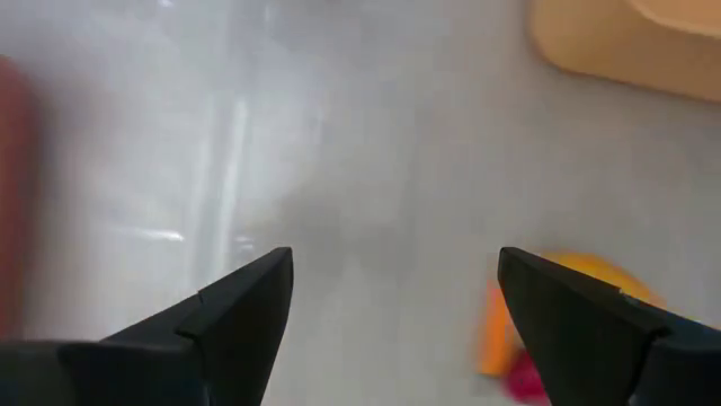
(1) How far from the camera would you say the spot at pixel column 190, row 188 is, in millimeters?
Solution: 195 mm
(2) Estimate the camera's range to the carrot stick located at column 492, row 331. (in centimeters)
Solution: 21.5 cm
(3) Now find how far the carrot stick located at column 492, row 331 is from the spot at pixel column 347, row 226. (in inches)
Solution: 4.2 in
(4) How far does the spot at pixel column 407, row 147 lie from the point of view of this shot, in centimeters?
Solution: 21.5 cm
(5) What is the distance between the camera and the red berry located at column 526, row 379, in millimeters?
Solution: 203 mm
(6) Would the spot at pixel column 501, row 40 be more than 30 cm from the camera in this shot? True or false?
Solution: false
